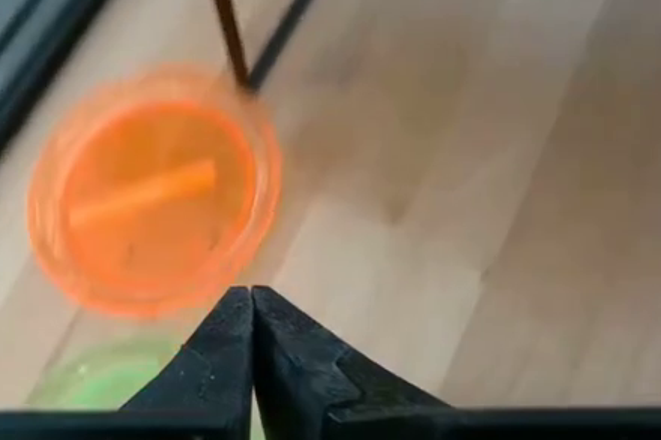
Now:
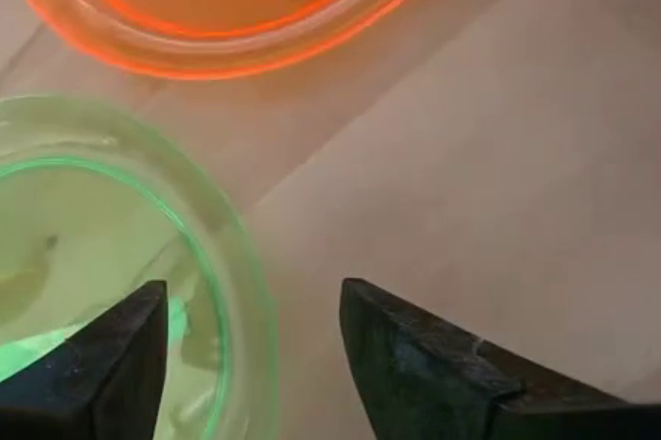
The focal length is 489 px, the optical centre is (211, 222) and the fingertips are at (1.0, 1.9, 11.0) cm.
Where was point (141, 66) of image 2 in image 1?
[145, 309]
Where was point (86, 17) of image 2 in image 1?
[106, 293]
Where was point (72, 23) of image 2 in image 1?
[99, 299]
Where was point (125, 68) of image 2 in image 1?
[133, 314]
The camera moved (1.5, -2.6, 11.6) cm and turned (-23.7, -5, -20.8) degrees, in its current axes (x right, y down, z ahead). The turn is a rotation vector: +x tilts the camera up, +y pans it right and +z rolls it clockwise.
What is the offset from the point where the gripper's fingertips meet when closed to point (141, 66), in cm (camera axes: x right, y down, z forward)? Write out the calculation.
Match in image 1: (145, 309)
Lens distortion: small
Without the rotation = (145, 309) rotated by (23.7, 5, 20.8) degrees = (197, 86)
Disparity in x = 197 − 141 = 56 px
Pixels from centre = 197 − 211 = -14 px
Depth = (focal length × move right − pixels from centre × move ahead) / disparity = (489 × 1.5 − (-14) × 11.6) / 56 = (733.5 − (-162.4)) / 56 = 895.9 / 56 = 16.0 cm
Right of the camera = (x − centre x) × depth / focal length = (141 − 211) × 16.0 / 489 = -2.3 cm
Down from the camera = (y − centre y) × depth / focal length = (66 − 222) × 16.0 / 489 = -5.1 cm
From the fingertips = (right, down, depth) − fingertips = (-2.3, -5.1, 16.0) − (1.0, 1.9, 11.0) = (-3.3, -7.0, 5.0) cm
Between the fingers? no
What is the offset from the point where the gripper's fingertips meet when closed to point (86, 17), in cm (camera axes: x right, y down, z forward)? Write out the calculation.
Match in image 1: (106, 293)
Lens distortion: small
Without the rotation = (106, 293) rotated by (23.7, 5, 20.8) degrees = (165, 56)
Disparity in x = 165 − 86 = 79 px
Pixels from centre = 165 − 211 = -46 px
Depth = (focal length × move right − pixels from centre × move ahead) / disparity = (489 × 1.5 − (-46) × 11.6) / 79 = (733.5 − (-533.6)) / 79 = 1267.1 / 79 = 16.0 cm
Right of the camera = (x − centre x) × depth / focal length = (86 − 211) × 16.0 / 489 = -4.1 cm
Down from the camera = (y − centre y) × depth / focal length = (17 − 222) × 16.0 / 489 = -6.7 cm
From the fingertips = (right, down, depth) − fingertips = (-4.1, -6.7, 16.0) − (1.0, 1.9, 11.0) = (-5.1, -8.6, 5.0) cm
Between the fingers? no
